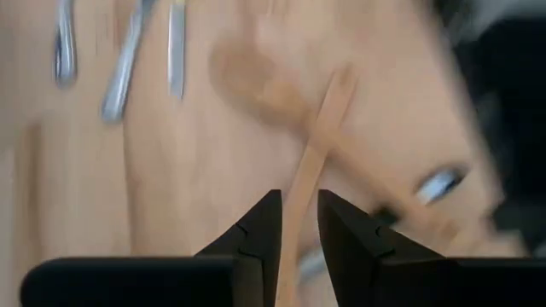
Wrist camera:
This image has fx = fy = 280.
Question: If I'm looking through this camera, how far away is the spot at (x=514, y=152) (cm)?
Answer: 27.8 centimeters

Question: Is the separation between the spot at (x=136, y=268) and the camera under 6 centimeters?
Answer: Yes

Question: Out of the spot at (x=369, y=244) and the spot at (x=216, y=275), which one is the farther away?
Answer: The spot at (x=369, y=244)

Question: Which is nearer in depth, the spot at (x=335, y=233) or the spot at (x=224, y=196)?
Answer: The spot at (x=335, y=233)

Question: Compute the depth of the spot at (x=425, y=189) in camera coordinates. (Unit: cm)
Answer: 24.9 centimeters

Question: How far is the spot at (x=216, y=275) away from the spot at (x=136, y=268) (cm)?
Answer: 1.0 centimeters

